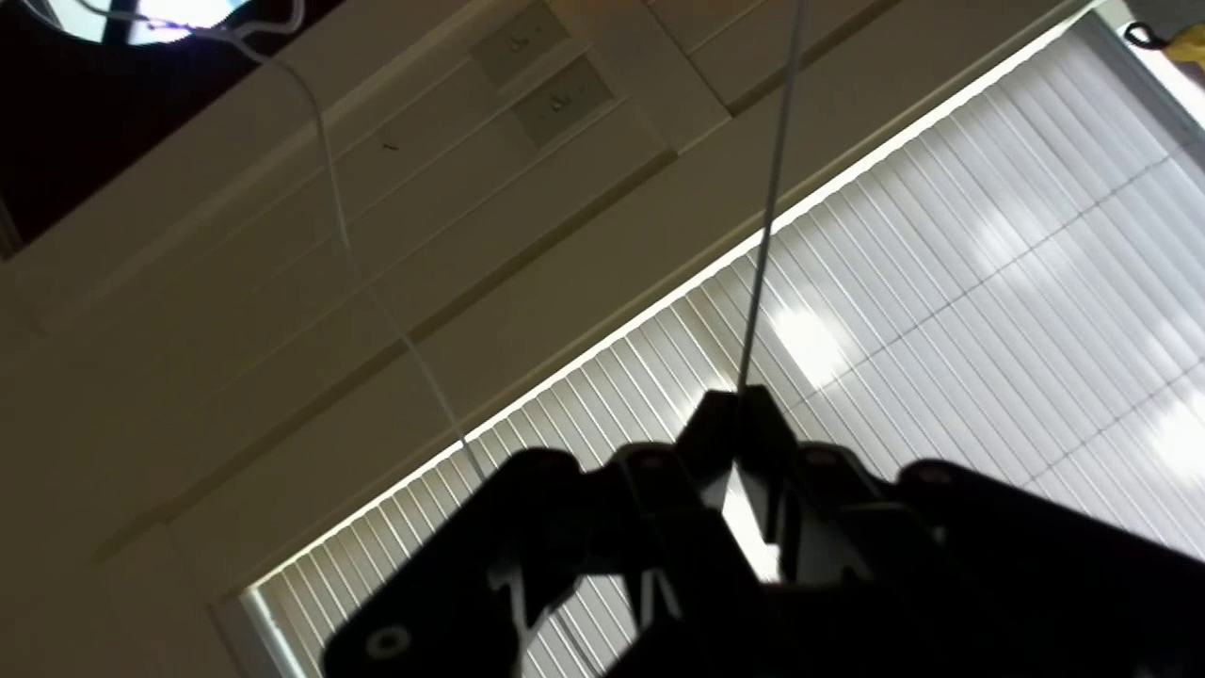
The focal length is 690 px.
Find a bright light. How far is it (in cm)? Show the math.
Location: (810, 342)
Endpoints: (790, 312), (834, 379)
Size in pixels = √((834 − 790)² + (379 − 312)²) = 80 px
Actual size ≈ 9.0 cm
Depth = focal length × actual size ÷ size in pixels = 690 × 9.0 ÷ 80 = 77.6 cm
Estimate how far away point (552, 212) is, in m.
0.852
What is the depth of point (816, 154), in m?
0.794
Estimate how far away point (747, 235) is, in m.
0.809
